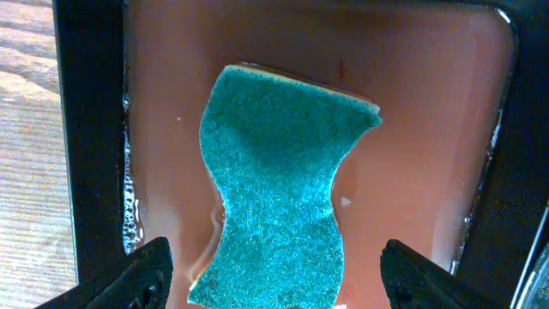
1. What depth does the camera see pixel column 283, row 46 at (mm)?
129 mm
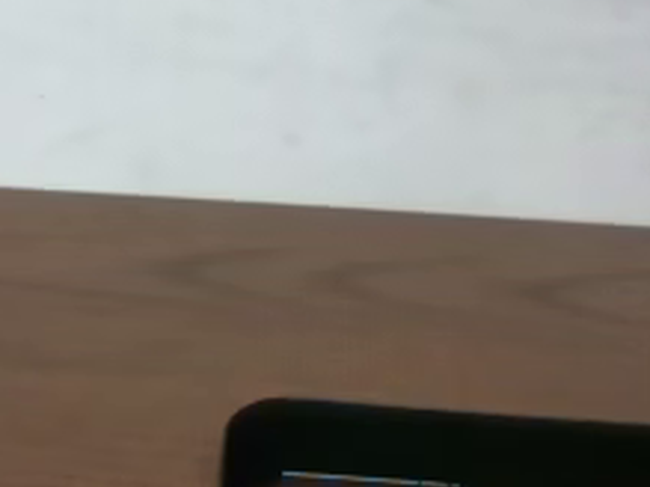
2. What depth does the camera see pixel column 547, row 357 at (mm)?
483 mm
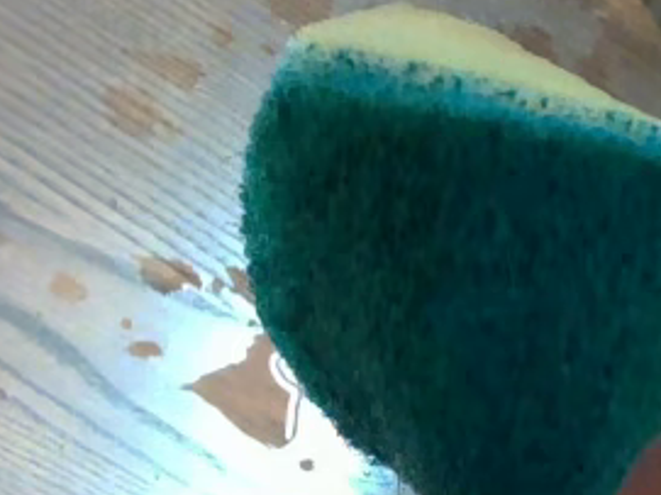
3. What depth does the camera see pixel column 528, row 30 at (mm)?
288 mm
